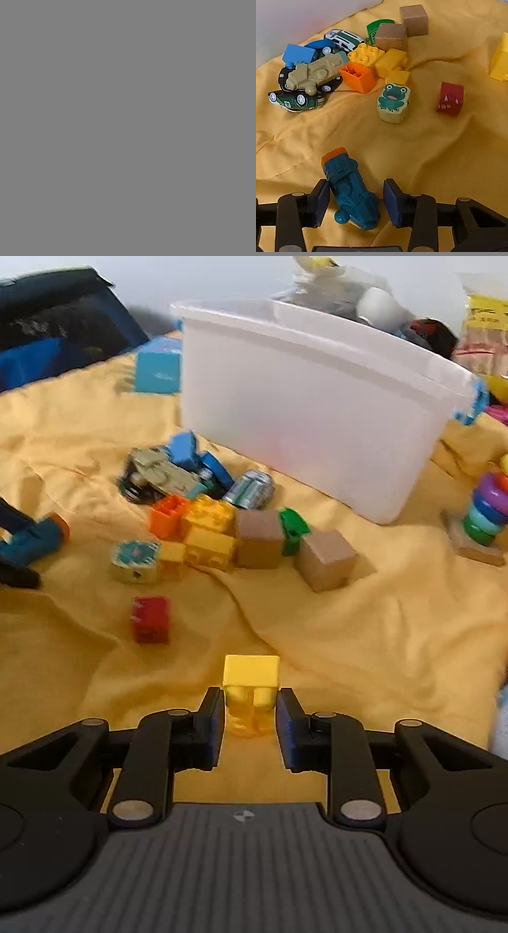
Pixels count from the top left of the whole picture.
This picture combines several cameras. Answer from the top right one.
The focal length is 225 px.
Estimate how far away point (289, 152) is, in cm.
19.7
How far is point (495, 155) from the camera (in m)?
0.152
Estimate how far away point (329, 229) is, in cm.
15.4
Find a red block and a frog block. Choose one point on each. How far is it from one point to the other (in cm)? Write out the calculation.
Red block: at (451, 97), depth ≈ 17.2 cm
Frog block: at (391, 102), depth ≈ 18.6 cm
Difference in the image plane ≈ 4.9 cm
Depth difference = 18.6 − 17.2 = 1.4 cm
Total distance = √(difference in the image plane² + depth difference²) = √(4.9² + 1.4²) = 5.1 cm
